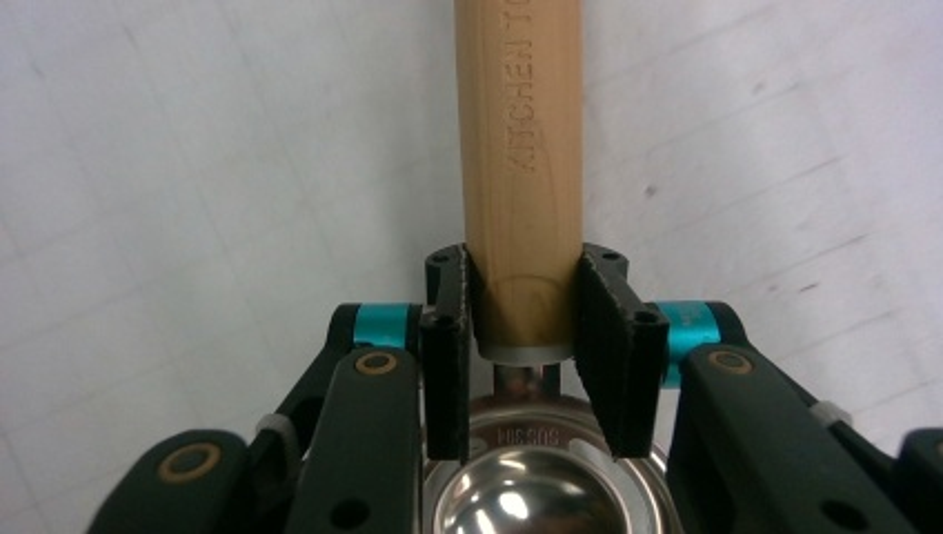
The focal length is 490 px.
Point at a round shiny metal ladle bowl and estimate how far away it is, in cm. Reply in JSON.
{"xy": [541, 483], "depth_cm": 8.9}
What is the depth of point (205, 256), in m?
0.12
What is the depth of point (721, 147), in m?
0.12
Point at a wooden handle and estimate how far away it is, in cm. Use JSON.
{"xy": [519, 38], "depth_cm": 7.8}
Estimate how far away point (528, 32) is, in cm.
7.7
